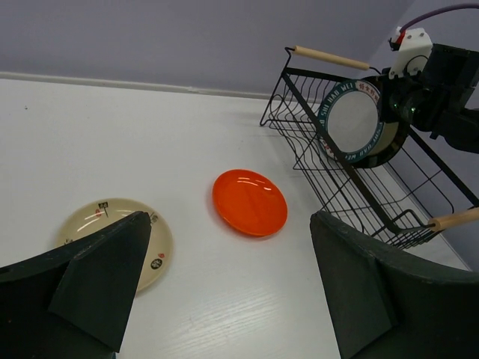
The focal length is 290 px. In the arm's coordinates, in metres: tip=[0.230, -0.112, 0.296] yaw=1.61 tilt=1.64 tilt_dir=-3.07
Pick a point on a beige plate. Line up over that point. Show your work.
Beige plate: pixel (97, 215)
Where the gripper would land: (152, 352)
Gap right in the image ~ -0.115 m
Gap up in the image ~ 0.168 m
Image right, in the arm's axes = (cos(yaw), sin(yaw)) = (cos(1.61), sin(1.61)) = (-0.039, 0.999)
Image up, in the arm's axes = (-sin(yaw), cos(yaw)) = (-0.999, -0.039)
Move = gap right * image right + gap up * image up = -0.115 * (-0.039, 0.999) + 0.168 * (-0.999, -0.039) = (-0.163, -0.121) m
Goal = tip + move = (0.230, -0.112) + (-0.163, -0.121) = (0.067, -0.233) m
Length of the move = sqrt((-0.163)**2 + (-0.121)**2) = 0.203 m
Already lined up (within 0.02 m)? 0.203 >= 0.02, so no
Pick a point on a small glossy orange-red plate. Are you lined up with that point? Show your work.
Small glossy orange-red plate: pixel (248, 201)
Where the gripper would land: (152, 352)
Gap right in the image ~ 0.127 m
Gap up in the image ~ 0.269 m
Image right, in the arm's axes = (cos(yaw), sin(yaw)) = (cos(1.61), sin(1.61)) = (-0.039, 0.999)
Image up, in the arm's axes = (-sin(yaw), cos(yaw)) = (-0.999, -0.039)
Move = gap right * image right + gap up * image up = 0.127 * (-0.039, 0.999) + 0.269 * (-0.999, -0.039) = (-0.274, 0.116) m
Goal = tip + move = (0.230, -0.112) + (-0.274, 0.116) = (-0.044, 0.004) m
Length of the move = sqrt((-0.274)**2 + 0.116**2) = 0.298 m
Lined up (within 0.02 m)? 0.298 >= 0.02, so no
